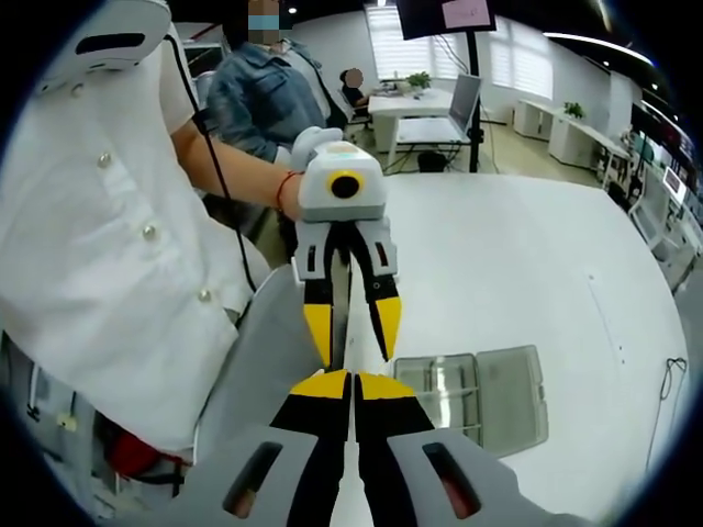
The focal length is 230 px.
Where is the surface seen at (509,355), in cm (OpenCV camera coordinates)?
(23.2, 12.7, 27.1)

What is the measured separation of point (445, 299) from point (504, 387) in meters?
0.19

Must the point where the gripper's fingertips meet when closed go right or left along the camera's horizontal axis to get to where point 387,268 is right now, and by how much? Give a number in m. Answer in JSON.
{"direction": "right", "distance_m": 0.025}

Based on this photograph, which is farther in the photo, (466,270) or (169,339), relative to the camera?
(466,270)

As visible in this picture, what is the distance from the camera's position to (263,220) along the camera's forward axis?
2.08 metres

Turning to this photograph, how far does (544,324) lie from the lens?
308 millimetres

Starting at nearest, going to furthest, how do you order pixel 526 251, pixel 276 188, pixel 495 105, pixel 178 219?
pixel 178 219, pixel 276 188, pixel 526 251, pixel 495 105

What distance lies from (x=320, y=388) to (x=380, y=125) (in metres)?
2.83

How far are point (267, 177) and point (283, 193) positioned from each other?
0.124ft

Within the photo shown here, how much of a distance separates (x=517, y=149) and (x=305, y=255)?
12.395 feet

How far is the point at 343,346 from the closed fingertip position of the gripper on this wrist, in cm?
26.3

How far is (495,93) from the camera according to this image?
2.83m

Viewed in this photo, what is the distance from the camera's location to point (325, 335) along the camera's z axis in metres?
0.17

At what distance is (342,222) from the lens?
0.21m

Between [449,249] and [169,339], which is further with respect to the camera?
[449,249]

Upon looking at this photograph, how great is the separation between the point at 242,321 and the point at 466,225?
1.664 feet

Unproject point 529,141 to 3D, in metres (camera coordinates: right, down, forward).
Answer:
(3.102, -2.246, 2.707)

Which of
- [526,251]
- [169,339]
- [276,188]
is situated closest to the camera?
[169,339]

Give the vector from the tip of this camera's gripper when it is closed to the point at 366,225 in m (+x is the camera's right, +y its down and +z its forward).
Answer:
(0.009, -0.102, 0.085)

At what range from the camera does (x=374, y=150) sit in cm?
268.1

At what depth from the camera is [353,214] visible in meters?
0.20

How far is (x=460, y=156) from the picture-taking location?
2.06 metres

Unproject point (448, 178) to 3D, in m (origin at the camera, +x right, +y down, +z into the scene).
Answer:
(0.309, -0.293, 0.663)

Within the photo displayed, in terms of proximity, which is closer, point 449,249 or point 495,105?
point 449,249

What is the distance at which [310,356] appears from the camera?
33.8 cm

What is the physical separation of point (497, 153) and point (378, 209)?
10.705ft

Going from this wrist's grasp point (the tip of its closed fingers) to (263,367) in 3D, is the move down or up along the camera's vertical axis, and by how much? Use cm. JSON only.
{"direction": "down", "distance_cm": 6.3}
